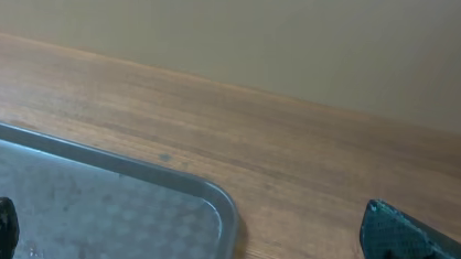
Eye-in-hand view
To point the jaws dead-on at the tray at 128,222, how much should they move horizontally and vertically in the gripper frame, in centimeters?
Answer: Left 5.8 cm / down 18.1 cm
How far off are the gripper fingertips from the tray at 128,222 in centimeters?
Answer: Roughly 25.8 cm
